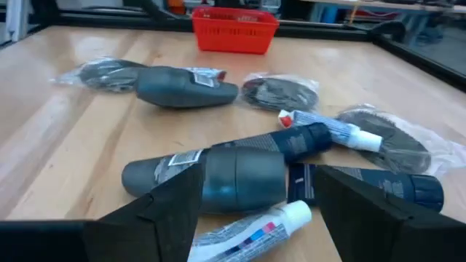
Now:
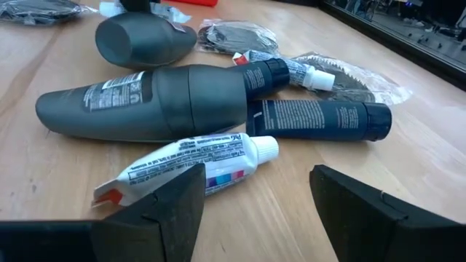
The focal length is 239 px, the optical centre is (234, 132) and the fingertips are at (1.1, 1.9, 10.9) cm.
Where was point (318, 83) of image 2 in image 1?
[363, 144]
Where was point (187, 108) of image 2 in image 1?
[233, 187]
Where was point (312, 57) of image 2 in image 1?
[360, 111]
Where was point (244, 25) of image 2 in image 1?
[288, 77]
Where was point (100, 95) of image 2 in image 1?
[167, 171]
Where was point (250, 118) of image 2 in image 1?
[291, 184]
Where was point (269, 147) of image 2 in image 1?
[303, 214]
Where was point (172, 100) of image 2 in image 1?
[220, 180]
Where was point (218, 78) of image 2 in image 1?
[261, 162]
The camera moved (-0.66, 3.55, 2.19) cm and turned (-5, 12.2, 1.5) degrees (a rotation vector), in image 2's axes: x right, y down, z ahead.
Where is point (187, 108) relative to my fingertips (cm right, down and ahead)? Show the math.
Same point in image 1: (233, 187)
Lens distortion: small
With the camera's turn undone = (233, 187) rotated by (5, -12.2, -1.5) degrees = (183, 167)
Parallax in y = 167 - 108 = 59 px
Pixels from centre = 167 - 132 = 35 px
Depth = (focal length * move down - pixels from centre * move ahead) / parallax = (239 * 3.55 - 35 * 2.19) / 59 = (848.45 - 76.65) / 59 = 771.8 / 59 = 13.1 cm
Right of the camera = (x - centre x) * depth / focal length = (187 - 234) * 13.1 / 239 = -2.6 cm
Down from the camera = (y - centre y) * depth / focal length = (108 - 132) * 13.1 / 239 = -1.3 cm
Offset = (right, down, depth) - fingertips = (-2.6, -1.3, 13.1) - (1.1, 1.9, 10.9) = (-3.7, -3.2, 2.2) cm
Between the fingers? no
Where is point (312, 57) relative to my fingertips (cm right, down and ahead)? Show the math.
Same point in image 1: (360, 111)
Lens distortion: small
With the camera's turn undone = (360, 111) rotated by (5, -12.2, -1.5) degrees = (301, 90)
Parallax in y = 90 - 57 = 33 px
Pixels from centre = 90 - 132 = -42 px
Depth = (focal length * move down - pixels from centre * move ahead) / parallax = (239 * 3.55 - (-42) * 2.19) / 33 = (848.45 - (-91.98)) / 33 = 940.43 / 33 = 28.5 cm
Right of the camera = (x - centre x) * depth / focal length = (312 - 234) * 28.5 / 239 = 9.3 cm
Down from the camera = (y - centre y) * depth / focal length = (57 - 132) * 28.5 / 239 = -8.9 cm
Offset = (right, down, depth) - fingertips = (9.3, -8.9, 28.5) - (1.1, 1.9, 10.9) = (8.2, -10.8, 17.6) cm
Between the fingers? no
